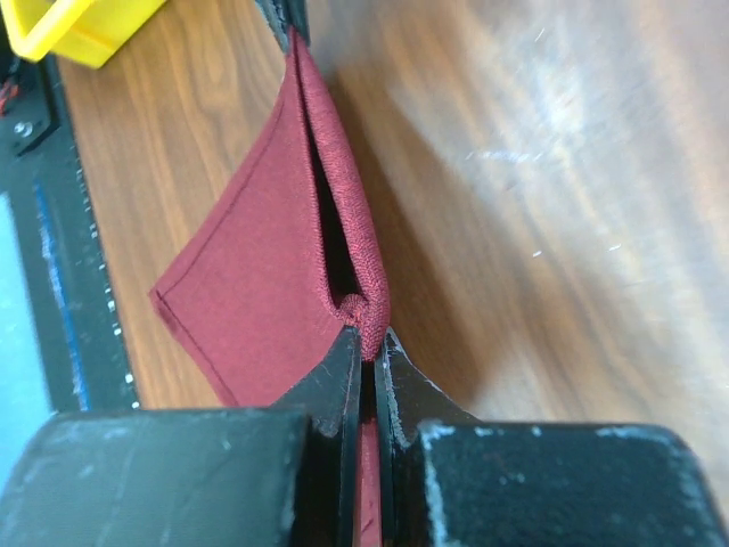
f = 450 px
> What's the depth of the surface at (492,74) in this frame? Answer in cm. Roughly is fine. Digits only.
25
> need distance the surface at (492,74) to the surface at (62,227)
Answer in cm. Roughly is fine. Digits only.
41
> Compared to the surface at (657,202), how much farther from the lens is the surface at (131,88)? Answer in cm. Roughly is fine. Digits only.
17
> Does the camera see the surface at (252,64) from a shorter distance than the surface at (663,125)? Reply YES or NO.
NO.
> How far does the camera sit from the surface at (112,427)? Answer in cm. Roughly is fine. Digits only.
3
